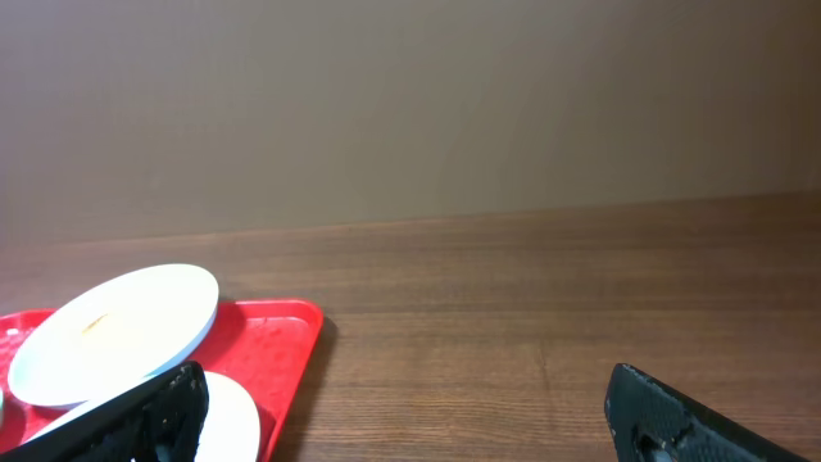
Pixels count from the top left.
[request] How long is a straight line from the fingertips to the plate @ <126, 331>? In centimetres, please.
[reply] 44.6 cm.
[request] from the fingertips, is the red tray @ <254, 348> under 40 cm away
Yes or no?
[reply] Yes.
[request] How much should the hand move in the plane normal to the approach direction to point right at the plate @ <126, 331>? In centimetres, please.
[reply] Left: 29.2 cm, down: 20.2 cm.
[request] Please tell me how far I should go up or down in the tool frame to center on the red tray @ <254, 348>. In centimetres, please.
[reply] Down: 19.2 cm.
